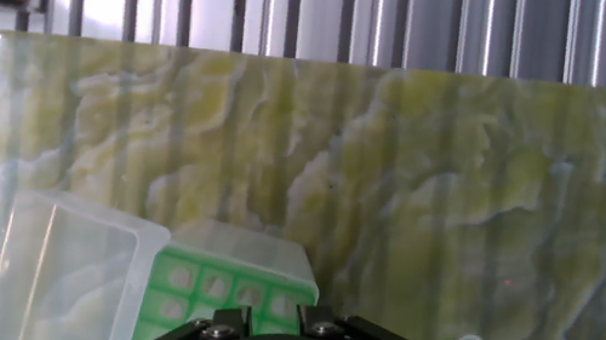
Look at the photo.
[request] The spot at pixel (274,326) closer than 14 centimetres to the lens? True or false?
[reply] false
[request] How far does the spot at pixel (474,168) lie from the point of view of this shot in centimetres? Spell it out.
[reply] forty-one centimetres
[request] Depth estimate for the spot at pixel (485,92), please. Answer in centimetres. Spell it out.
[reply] forty-one centimetres
